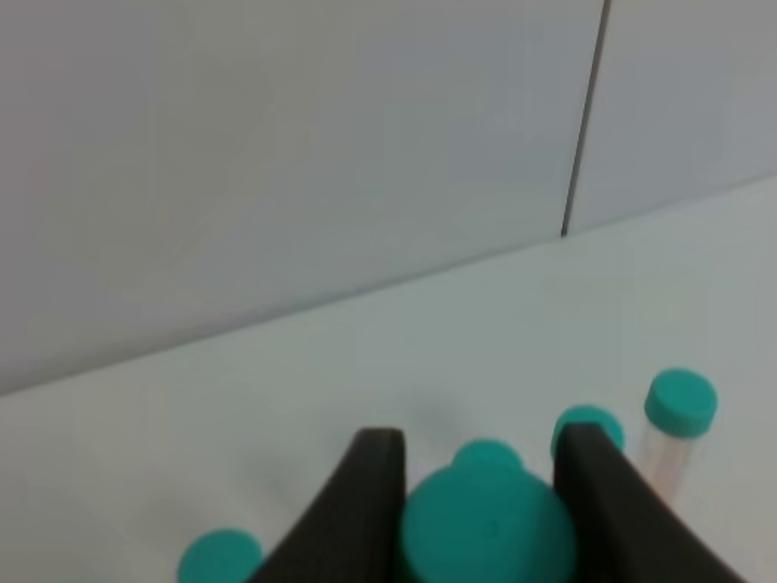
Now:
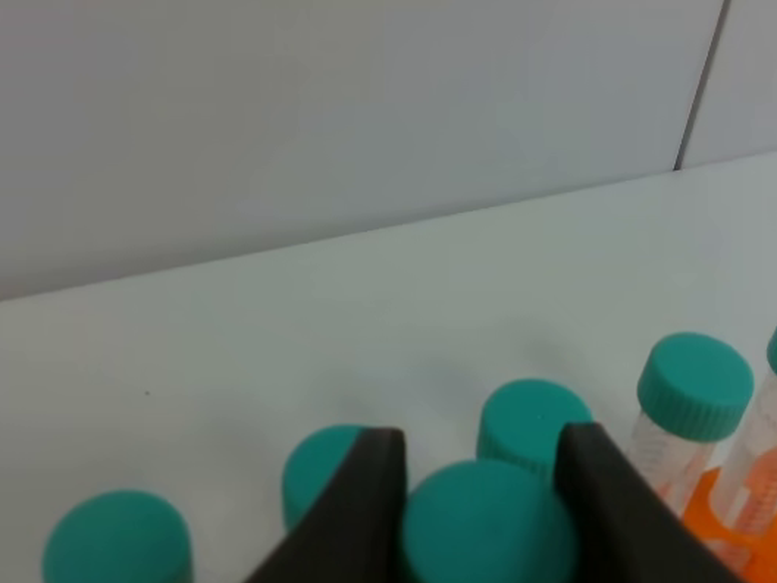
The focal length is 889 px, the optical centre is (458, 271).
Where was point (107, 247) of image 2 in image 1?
[39, 356]
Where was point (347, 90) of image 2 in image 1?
[237, 215]
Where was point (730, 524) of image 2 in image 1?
hidden
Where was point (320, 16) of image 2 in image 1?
[209, 163]
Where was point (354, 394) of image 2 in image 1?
[249, 474]
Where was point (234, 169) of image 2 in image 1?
[144, 284]
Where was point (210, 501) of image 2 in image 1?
[129, 575]
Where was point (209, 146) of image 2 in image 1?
[121, 269]
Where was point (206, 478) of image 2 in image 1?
[125, 555]
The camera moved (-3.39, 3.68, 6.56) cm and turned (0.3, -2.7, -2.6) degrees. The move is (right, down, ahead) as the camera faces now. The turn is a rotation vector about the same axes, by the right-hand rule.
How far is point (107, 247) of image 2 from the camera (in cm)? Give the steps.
Same point in image 1: (39, 356)
Lens distortion: small
Without the rotation = (39, 356) rotated by (-0.3, 2.7, 2.6) degrees = (86, 341)
Shift in y = 341 − 247 = 94 px
Pixels from centre = 341 − 271 = 70 px
Depth = (focal length × move down − pixels from centre × move ahead) ÷ shift = (889 × 3.68 − 70 × 6.56) ÷ 94 = (3271.52 − 459.2) ÷ 94 = 2812.32 ÷ 94 = 29.9 cm
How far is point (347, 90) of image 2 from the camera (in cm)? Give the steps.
Same point in image 1: (237, 215)
Lens distortion: small
Without the rotation = (237, 215) rotated by (-0.3, 2.7, 2.6) degrees = (284, 211)
Shift in y = 211 − 90 = 121 px
Pixels from centre = 211 − 271 = -60 px
Depth = (focal length × move down − pixels from centre × move ahead) ÷ shift = (889 × 3.68 − (-60) × 6.56) ÷ 121 = (3271.52 − (-393.6)) ÷ 121 = 3665.12 ÷ 121 = 30.3 cm
